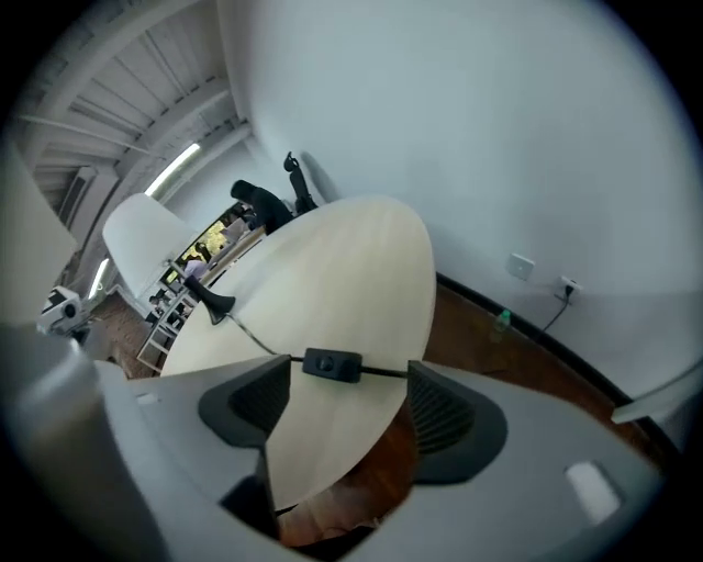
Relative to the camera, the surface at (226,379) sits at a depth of 5.0 centimeters.
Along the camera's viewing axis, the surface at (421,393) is 6.8 centimeters out.
